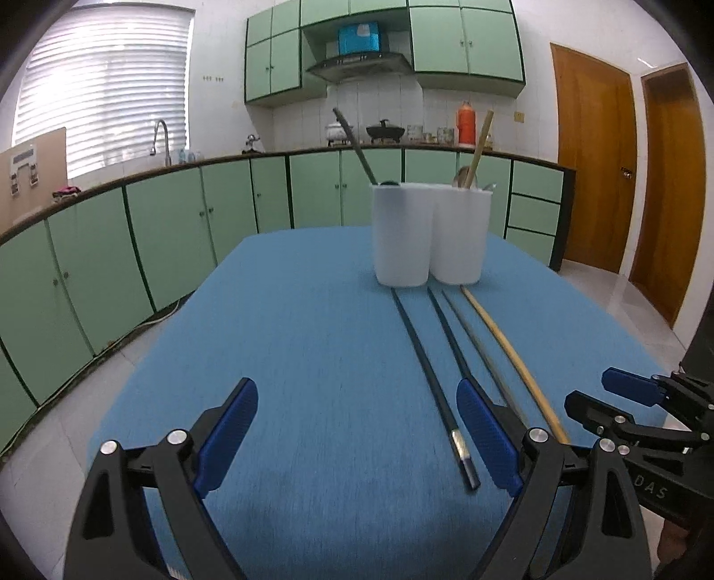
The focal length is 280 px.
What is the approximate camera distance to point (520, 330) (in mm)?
243

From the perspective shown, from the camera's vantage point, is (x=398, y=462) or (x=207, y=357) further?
(x=207, y=357)

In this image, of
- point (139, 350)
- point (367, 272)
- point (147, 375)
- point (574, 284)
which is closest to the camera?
point (147, 375)

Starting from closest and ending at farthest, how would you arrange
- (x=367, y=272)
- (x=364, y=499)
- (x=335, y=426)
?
(x=364, y=499) < (x=335, y=426) < (x=367, y=272)

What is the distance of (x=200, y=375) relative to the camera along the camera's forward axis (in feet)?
0.649

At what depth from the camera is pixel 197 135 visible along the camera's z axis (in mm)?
1550

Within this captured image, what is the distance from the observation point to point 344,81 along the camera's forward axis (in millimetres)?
1860

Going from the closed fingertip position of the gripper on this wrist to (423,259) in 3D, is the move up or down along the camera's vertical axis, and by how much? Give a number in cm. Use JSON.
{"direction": "up", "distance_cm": 8.7}

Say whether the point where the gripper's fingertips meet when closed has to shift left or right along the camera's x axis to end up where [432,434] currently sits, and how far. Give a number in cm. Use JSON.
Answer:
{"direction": "right", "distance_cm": 4.7}

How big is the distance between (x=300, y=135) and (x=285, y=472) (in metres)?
2.807

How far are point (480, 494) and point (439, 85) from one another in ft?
7.803

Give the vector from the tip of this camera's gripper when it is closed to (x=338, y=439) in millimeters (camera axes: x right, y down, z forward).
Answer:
(-11, 48, 23)

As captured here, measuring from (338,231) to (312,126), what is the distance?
228.4cm

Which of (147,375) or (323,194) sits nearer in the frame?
(147,375)

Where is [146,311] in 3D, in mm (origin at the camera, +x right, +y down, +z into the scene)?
(-1076, 38, 1093)

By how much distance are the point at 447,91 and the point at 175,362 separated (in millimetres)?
2444

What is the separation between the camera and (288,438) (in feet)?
0.502

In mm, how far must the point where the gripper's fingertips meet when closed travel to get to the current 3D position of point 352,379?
72

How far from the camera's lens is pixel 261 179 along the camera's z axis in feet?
5.600

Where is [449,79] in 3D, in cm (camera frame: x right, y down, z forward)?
(64.5, -158.7, 136.0)

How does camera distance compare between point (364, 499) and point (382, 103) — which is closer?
point (364, 499)

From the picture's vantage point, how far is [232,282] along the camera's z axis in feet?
1.169

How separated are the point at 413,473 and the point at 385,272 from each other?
9.21 inches

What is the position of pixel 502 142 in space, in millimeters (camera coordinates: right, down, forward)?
(1155, -1287, 1675)

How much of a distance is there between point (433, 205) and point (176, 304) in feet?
4.885

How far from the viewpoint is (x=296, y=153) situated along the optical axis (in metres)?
1.853

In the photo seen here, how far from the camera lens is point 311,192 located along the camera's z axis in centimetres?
197.5
